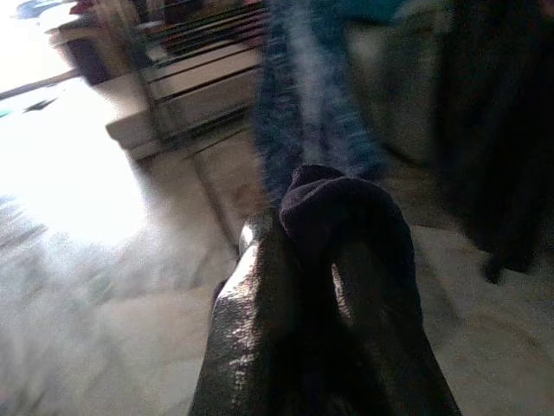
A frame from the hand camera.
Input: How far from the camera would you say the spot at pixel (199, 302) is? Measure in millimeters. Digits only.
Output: 863
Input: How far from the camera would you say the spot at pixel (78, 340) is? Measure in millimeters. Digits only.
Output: 851
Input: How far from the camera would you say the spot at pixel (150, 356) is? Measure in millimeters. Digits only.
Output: 796
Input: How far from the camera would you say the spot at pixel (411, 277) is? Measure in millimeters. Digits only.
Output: 76
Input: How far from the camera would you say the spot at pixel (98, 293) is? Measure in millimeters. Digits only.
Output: 931
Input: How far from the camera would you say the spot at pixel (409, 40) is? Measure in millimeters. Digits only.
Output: 879
